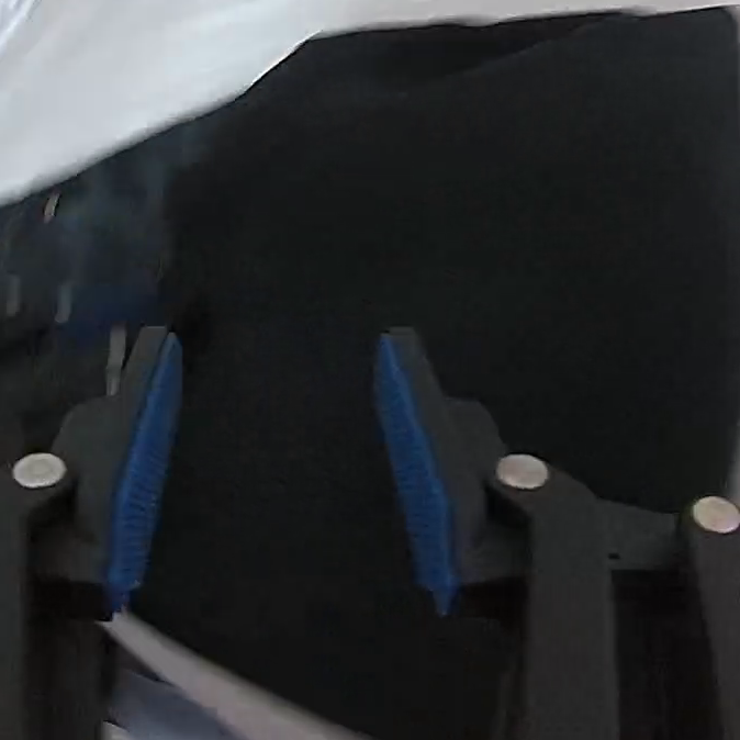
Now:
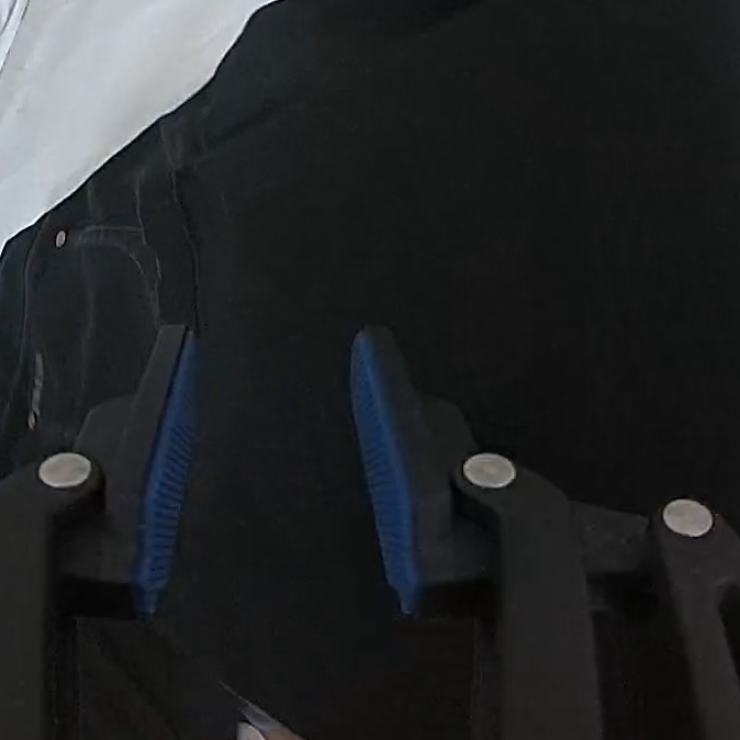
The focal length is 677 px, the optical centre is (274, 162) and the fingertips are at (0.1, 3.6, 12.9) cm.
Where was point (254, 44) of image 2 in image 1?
[291, 71]
